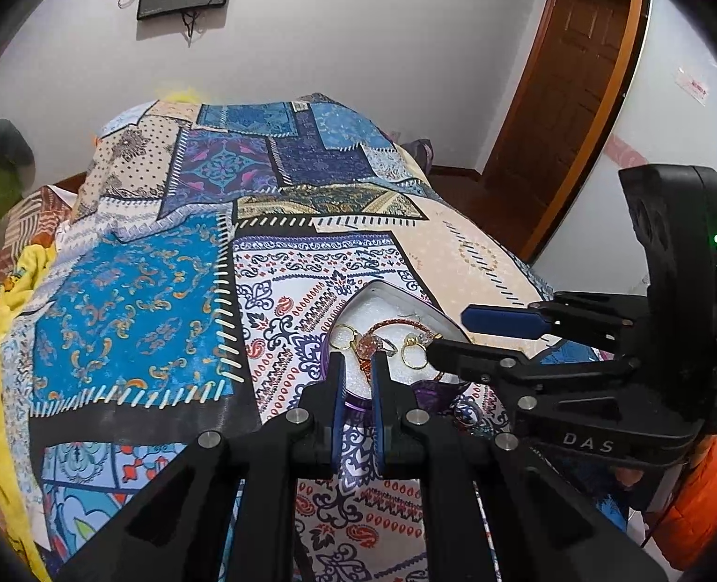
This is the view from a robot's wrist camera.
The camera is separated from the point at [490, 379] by 12 cm.
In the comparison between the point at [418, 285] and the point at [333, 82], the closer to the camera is the point at [418, 285].
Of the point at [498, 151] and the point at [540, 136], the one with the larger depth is the point at [498, 151].
